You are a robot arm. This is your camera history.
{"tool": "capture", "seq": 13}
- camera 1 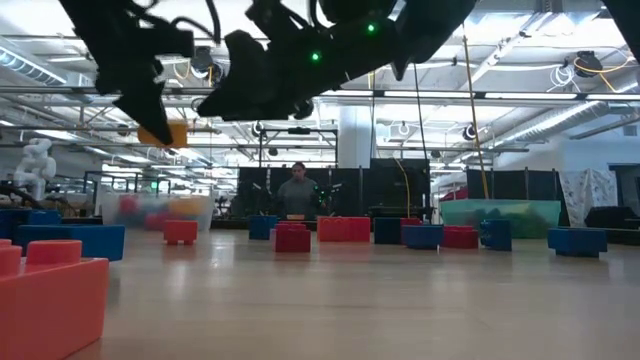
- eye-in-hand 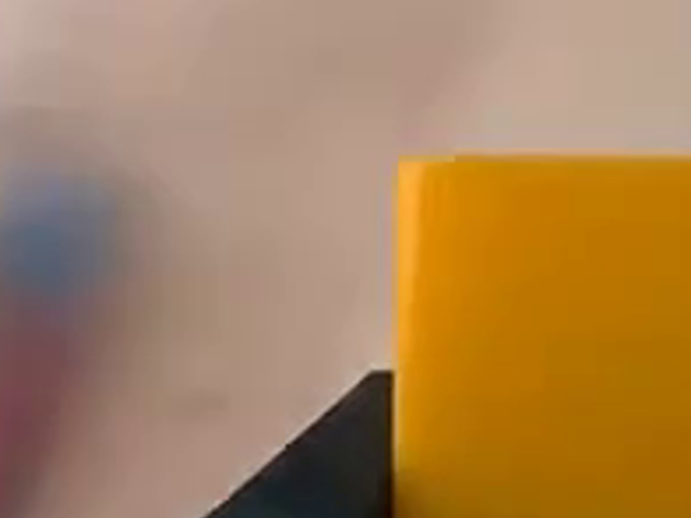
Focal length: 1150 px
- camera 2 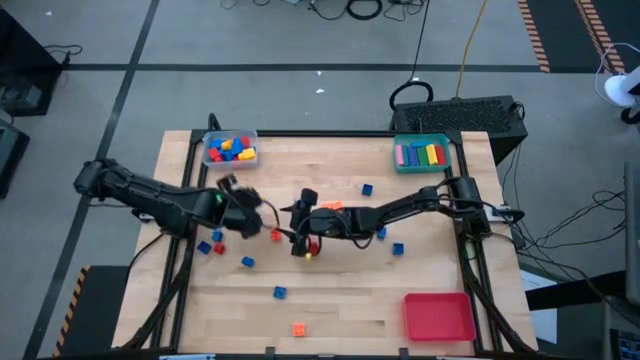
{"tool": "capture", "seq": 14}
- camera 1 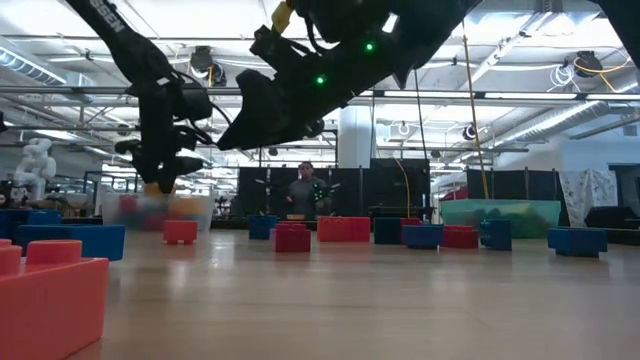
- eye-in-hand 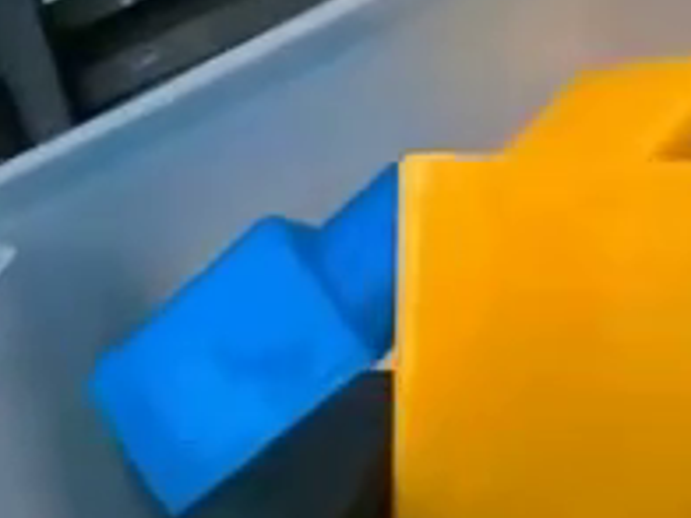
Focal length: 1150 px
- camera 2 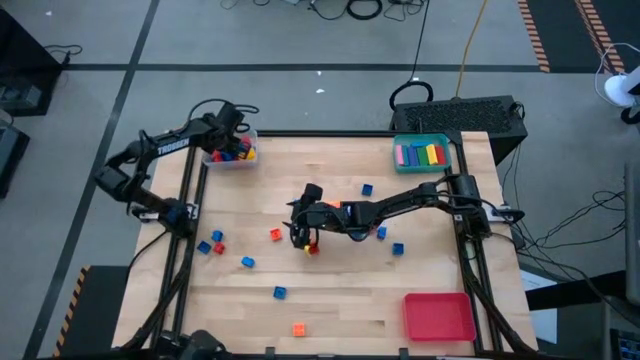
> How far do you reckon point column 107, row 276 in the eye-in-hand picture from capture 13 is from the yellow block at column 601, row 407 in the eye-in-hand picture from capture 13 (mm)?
Roughly 239 mm.
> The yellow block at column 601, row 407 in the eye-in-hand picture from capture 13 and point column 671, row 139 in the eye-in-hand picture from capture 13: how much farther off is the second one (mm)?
Roughly 152 mm.
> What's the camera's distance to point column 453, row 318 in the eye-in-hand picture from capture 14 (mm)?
Roughly 87 mm.
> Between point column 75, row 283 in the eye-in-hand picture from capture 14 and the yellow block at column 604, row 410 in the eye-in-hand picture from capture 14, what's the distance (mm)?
Roughly 97 mm.
